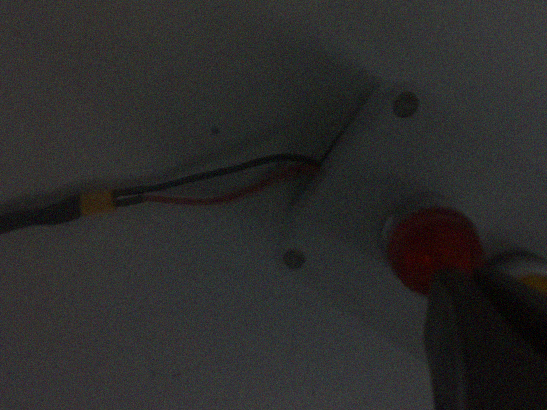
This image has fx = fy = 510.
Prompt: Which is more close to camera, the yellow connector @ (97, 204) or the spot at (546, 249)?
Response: The spot at (546, 249).

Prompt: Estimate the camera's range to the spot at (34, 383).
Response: 27.6 centimeters.

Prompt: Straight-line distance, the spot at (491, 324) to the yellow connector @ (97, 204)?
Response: 19.9 centimeters.

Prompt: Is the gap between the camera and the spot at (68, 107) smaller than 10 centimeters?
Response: No.

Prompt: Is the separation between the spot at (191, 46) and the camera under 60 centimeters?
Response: Yes.

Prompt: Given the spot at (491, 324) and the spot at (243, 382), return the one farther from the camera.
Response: The spot at (243, 382).

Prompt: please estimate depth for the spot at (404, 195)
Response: 15.8 centimeters.

